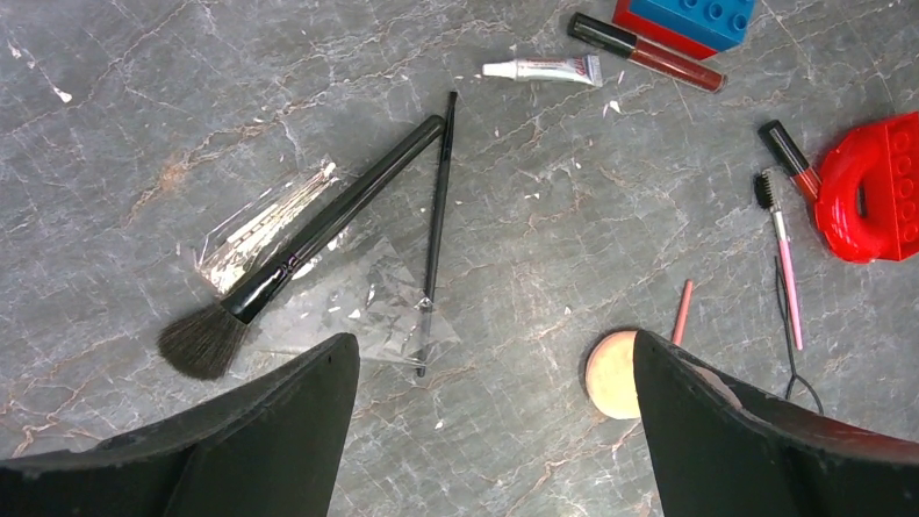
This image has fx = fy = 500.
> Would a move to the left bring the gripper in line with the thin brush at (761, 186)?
no
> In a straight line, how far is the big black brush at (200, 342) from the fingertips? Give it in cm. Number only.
18.4
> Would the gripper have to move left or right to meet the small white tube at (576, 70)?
right
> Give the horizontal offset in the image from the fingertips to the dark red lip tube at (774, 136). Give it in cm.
right by 18.0
